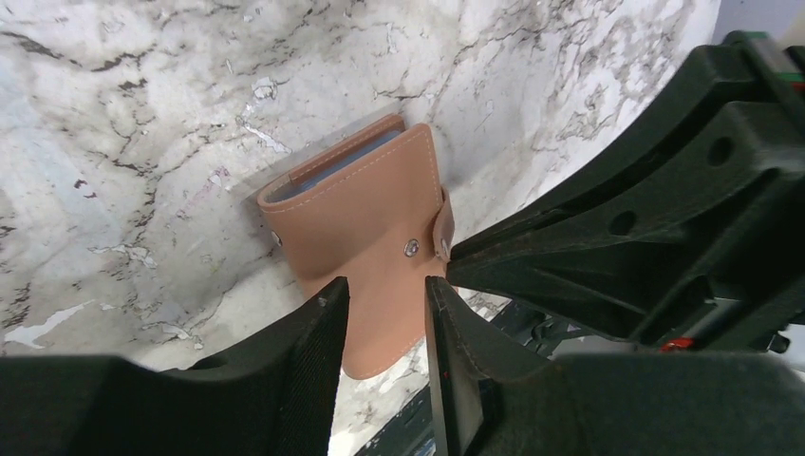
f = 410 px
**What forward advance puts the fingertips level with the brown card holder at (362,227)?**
2.6 cm

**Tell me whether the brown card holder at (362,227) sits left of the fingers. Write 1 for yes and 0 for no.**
1

